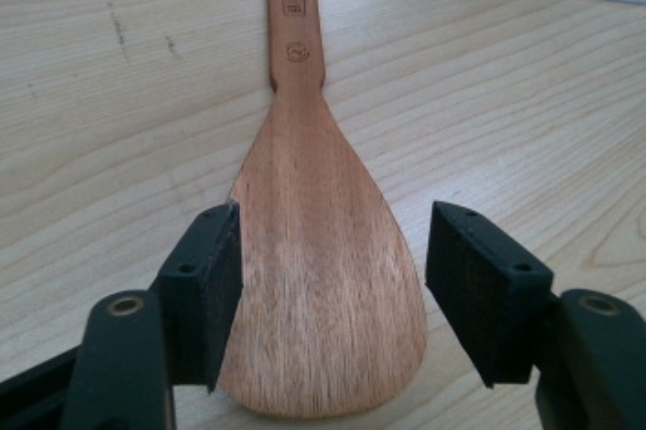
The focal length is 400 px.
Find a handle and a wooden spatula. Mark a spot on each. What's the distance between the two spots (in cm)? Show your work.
Handle: at (293, 10), depth ~ 19.0 cm
Wooden spatula: at (324, 346), depth ~ 12.9 cm
Difference in the image plane ~ 14.1 cm
Depth difference = 19.0 - 12.9 = 6.1 cm
Straight-line distance = sqrt(difference in the image plane**2 + depth difference**2) = sqrt(14.1**2 + 6.1**2) = 15.4 cm
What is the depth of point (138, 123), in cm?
17.0
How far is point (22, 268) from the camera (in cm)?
14.2
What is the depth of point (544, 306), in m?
0.070
